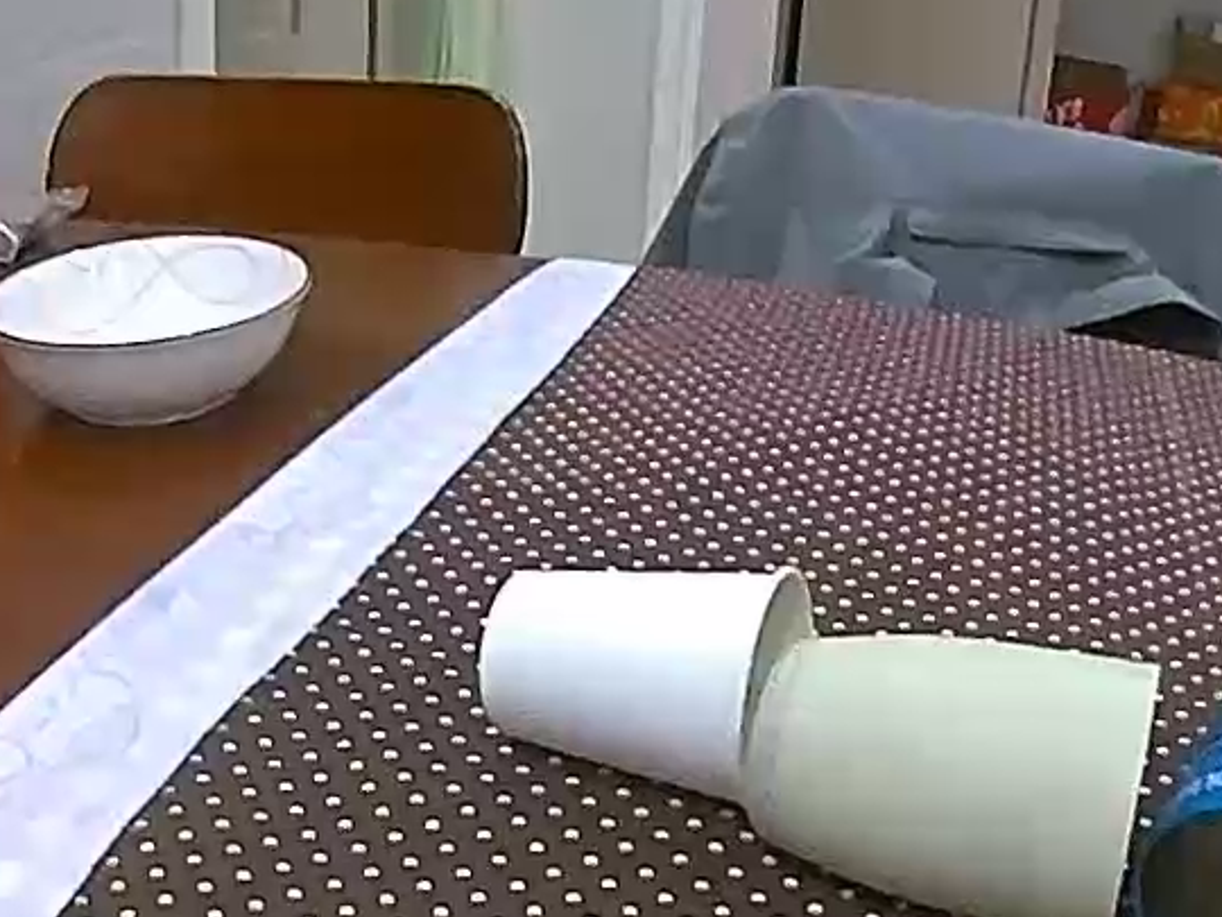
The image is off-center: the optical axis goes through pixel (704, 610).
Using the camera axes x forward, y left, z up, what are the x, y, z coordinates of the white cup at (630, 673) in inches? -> (15.5, 1.0, -0.7)
